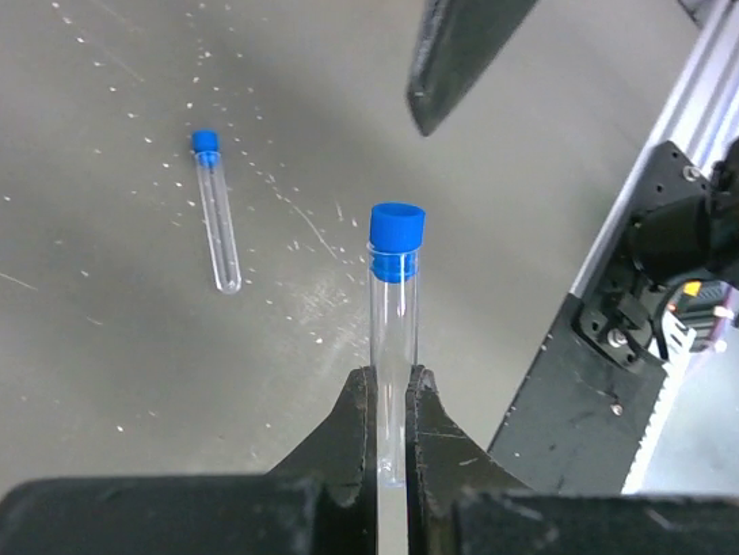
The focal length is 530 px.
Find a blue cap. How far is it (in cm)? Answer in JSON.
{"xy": [395, 223], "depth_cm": 11.8}
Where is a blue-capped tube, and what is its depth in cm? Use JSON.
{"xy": [205, 141], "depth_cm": 28.0}
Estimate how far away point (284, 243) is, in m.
0.305
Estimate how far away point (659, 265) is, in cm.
39.1
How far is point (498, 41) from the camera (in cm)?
12.3
